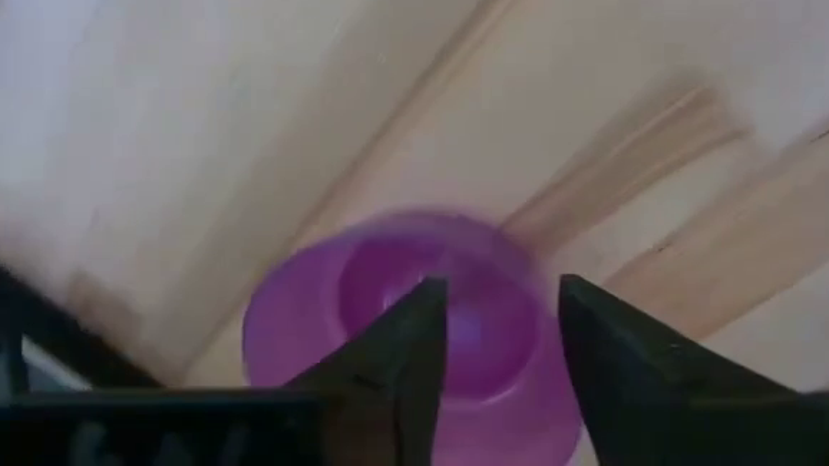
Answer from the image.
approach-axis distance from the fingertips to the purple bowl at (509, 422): 60 millimetres.
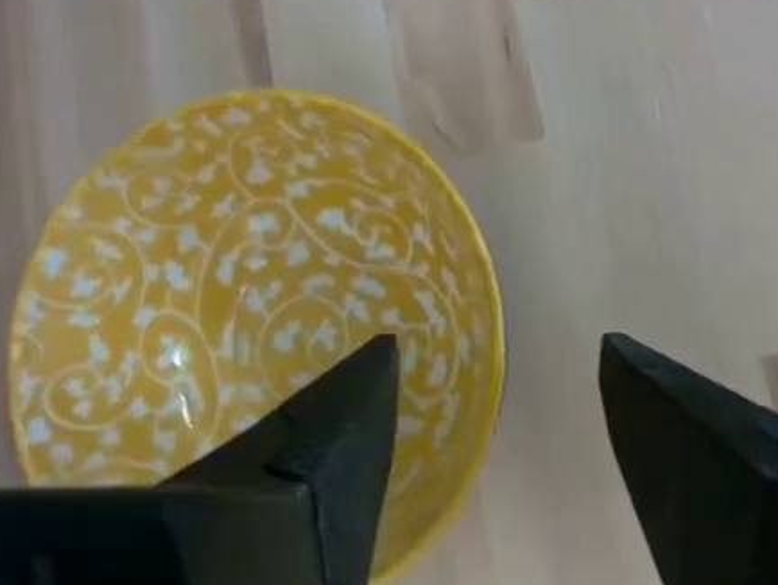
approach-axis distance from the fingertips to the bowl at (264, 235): 79 millimetres.
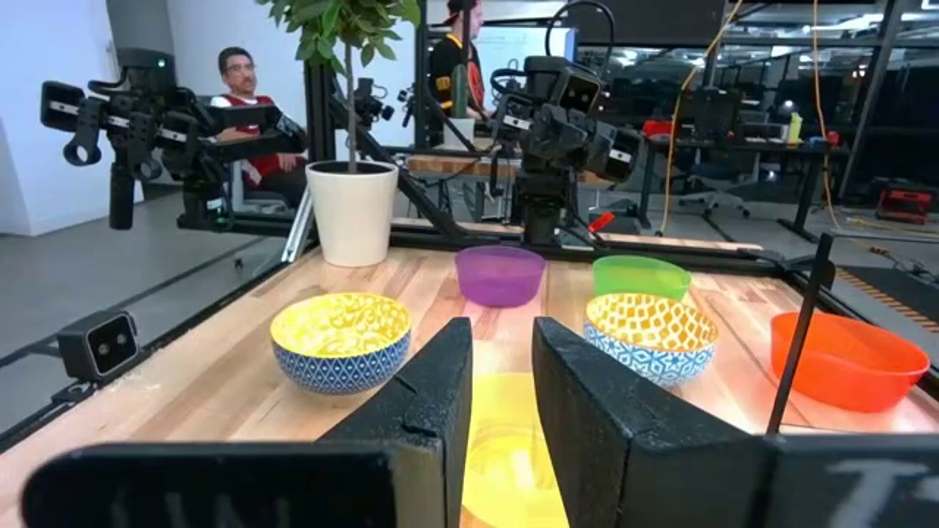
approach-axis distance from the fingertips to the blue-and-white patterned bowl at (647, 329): 347 millimetres.
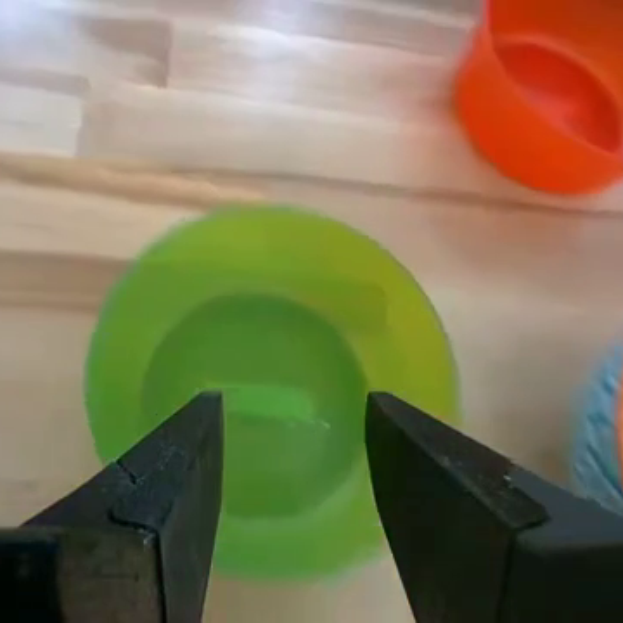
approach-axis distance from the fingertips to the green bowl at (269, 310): 117 millimetres.
